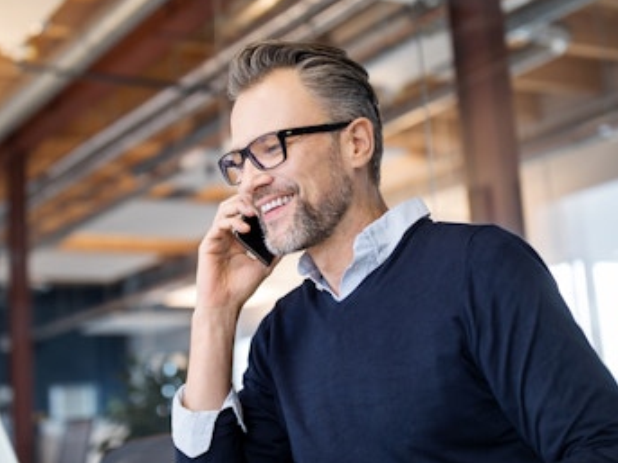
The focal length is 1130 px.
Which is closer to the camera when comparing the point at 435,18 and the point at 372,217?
the point at 372,217

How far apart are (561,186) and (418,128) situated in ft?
2.46

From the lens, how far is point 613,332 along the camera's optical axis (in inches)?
149

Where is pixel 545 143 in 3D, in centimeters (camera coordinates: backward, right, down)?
(-408, 85, -32)

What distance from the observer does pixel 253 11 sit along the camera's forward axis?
5353 millimetres

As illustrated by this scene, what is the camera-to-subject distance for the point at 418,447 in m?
1.67

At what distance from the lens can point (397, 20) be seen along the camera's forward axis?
15.4 feet

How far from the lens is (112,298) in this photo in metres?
5.70

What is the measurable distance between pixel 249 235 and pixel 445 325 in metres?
0.46

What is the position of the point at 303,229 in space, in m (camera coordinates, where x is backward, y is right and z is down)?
(-1.90, -0.01, 0.00)

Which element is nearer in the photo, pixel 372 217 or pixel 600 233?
pixel 372 217

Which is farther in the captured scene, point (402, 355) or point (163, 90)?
point (163, 90)

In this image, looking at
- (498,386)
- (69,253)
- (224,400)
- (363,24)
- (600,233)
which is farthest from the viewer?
(69,253)

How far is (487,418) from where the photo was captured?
1.66 meters

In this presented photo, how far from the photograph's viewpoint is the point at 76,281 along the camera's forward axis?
5.69 m

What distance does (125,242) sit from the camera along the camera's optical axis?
5.74 m

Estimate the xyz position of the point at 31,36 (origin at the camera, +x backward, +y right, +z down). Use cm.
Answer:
(-524, -129, -91)

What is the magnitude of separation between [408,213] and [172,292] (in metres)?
3.82

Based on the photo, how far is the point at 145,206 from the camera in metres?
5.79

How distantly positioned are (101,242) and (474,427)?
431 cm

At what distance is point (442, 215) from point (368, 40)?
904 millimetres

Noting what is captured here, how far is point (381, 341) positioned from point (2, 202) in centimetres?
419

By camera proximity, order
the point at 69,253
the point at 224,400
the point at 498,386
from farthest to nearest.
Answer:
1. the point at 69,253
2. the point at 224,400
3. the point at 498,386
